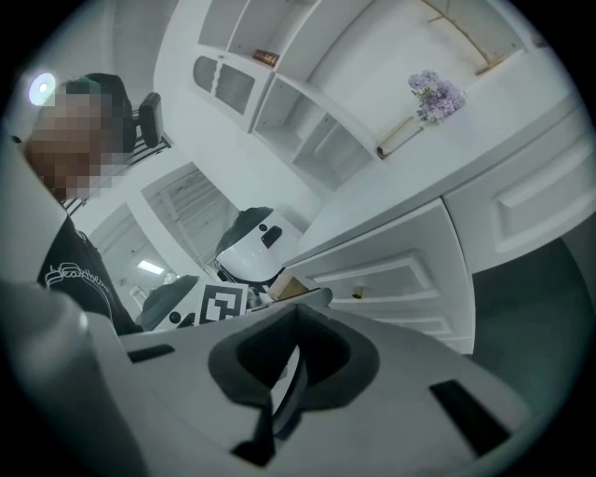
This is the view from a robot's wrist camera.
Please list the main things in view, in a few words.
Person, white cabinets, shelves, purple flowers, black-and-white marker, gripper
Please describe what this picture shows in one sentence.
A fisheye view from a gripper shows a tilted room with white cabinets and shelves, purple flowers on a counter, and a person in dark clothing at the left whose face is pixelated.
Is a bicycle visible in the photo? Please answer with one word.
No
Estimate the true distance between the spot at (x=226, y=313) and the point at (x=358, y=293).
9.4 inches
